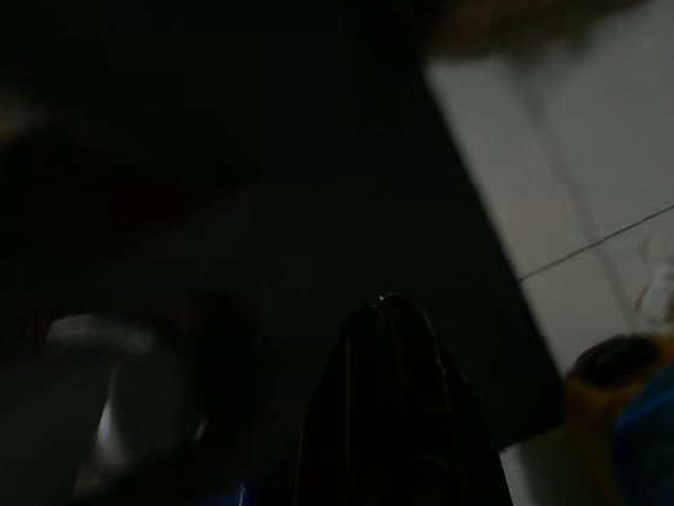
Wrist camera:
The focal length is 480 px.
please estimate depth for the spot at pixel (x=565, y=266)
Tell me briefly. -> From the lens, the spot at pixel (x=565, y=266) is about 68.5 centimeters away.
depth of the spot at pixel (x=436, y=67)
Tell me briefly. -> The range from the camera to the spot at pixel (x=436, y=67) is 66.2 centimeters.
Distance of the spot at pixel (x=577, y=333) from the lens? Tell me briefly. -> Seen from the camera, the spot at pixel (x=577, y=333) lies at a depth of 69.3 centimeters.
